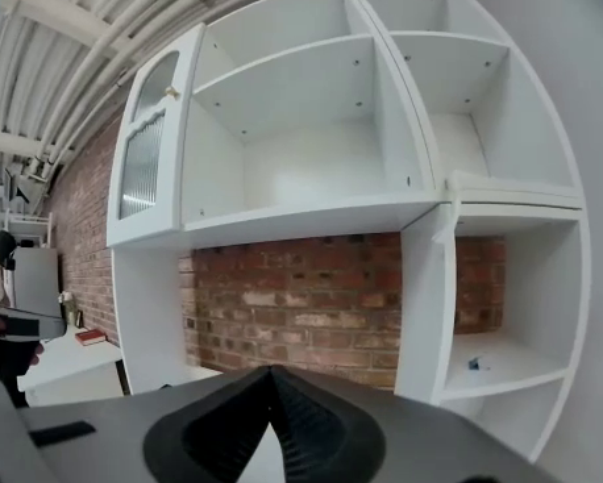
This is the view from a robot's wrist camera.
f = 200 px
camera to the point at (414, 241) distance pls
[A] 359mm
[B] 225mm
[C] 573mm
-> [A] 359mm
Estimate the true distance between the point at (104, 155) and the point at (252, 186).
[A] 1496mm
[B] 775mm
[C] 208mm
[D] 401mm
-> [A] 1496mm
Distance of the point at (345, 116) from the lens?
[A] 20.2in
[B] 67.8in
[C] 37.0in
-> [A] 20.2in
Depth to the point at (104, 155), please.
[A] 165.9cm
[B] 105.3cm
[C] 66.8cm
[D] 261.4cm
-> [B] 105.3cm
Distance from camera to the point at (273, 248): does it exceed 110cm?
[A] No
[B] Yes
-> [A] No
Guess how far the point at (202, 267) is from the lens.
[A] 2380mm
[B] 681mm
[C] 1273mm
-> [B] 681mm
